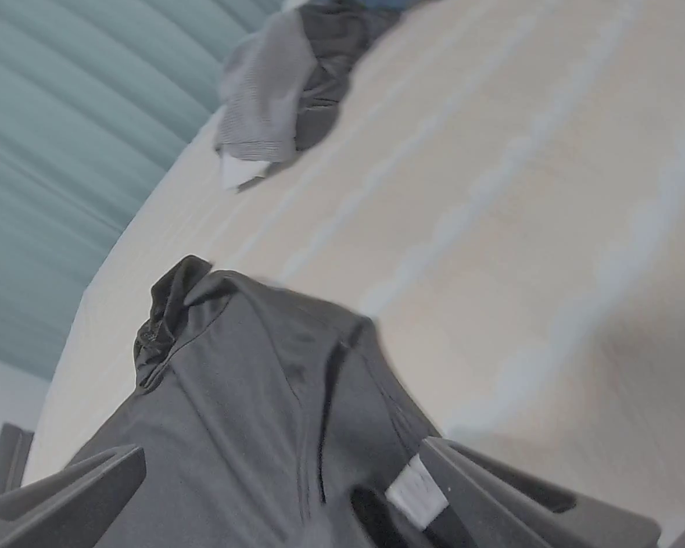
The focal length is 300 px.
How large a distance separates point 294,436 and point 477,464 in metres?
0.10

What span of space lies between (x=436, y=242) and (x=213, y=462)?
186 mm

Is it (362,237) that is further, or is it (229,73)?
(229,73)

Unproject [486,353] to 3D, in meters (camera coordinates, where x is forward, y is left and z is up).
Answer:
(0.119, -0.060, -0.031)

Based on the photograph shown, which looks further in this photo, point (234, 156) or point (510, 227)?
point (234, 156)

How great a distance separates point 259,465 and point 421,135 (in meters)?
0.24

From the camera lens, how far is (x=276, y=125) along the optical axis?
27.7 centimetres

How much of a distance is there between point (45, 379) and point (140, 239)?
86.10 inches

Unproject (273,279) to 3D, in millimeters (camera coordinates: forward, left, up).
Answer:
(228, 53, -4)

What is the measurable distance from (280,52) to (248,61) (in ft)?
0.13

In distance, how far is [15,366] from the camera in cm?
138.7

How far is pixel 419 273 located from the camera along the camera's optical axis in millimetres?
157

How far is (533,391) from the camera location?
0.331 ft

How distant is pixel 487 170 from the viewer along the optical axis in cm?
16.3

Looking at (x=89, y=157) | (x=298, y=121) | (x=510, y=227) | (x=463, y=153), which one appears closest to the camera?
(x=510, y=227)

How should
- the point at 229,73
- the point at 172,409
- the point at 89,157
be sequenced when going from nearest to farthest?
the point at 172,409
the point at 229,73
the point at 89,157

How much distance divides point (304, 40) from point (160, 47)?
48.92 inches

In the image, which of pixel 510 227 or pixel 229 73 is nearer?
pixel 510 227

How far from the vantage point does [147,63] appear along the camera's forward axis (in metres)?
1.00

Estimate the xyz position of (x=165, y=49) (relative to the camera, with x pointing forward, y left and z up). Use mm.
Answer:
(1009, 720, 1025)

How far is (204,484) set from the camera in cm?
14.8

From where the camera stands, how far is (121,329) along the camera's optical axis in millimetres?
422

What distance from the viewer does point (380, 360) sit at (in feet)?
0.47
